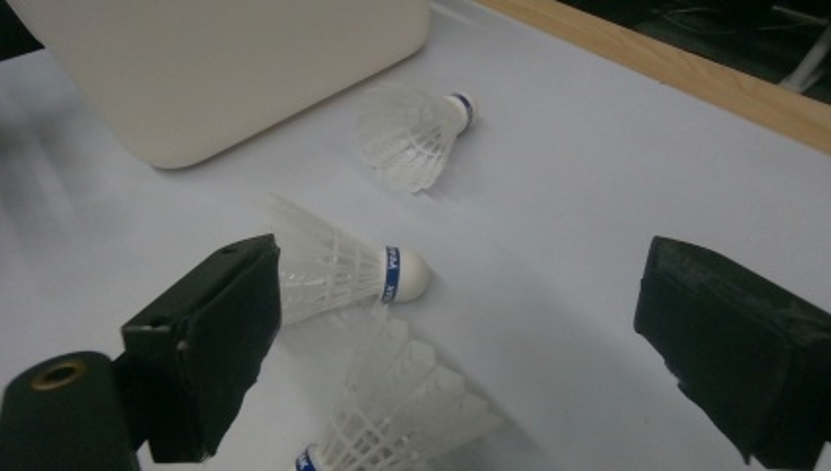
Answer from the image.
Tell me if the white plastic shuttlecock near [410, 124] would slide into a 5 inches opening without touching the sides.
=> Yes
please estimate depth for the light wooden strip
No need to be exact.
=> 13 inches
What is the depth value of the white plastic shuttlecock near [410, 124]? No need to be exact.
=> 11 inches
